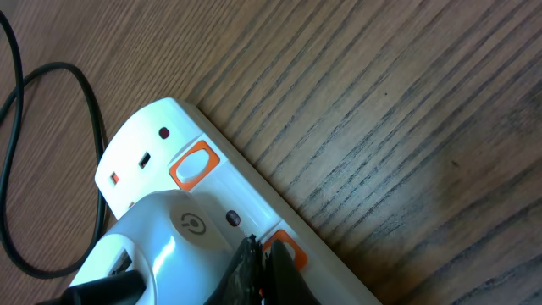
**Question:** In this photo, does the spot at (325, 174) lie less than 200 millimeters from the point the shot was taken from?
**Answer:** Yes.

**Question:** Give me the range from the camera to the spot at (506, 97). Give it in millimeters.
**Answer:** 94 millimeters.

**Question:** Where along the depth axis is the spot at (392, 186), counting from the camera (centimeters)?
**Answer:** 10.8 centimeters.

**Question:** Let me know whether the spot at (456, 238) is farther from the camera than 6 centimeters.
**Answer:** Yes.

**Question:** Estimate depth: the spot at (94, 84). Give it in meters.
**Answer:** 0.203 meters.

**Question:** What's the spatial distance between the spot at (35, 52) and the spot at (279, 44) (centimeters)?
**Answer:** 24.9 centimeters.

